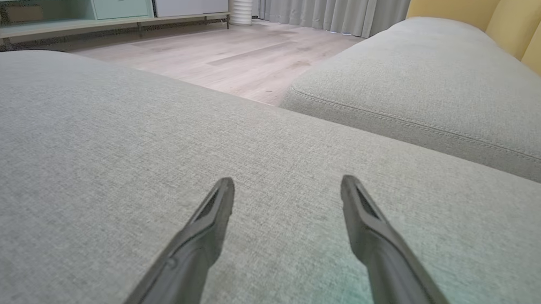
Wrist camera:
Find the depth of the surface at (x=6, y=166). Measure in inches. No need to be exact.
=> 6 inches
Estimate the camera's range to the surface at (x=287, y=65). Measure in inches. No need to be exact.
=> 73 inches
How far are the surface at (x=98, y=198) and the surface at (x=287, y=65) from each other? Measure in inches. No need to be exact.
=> 72 inches
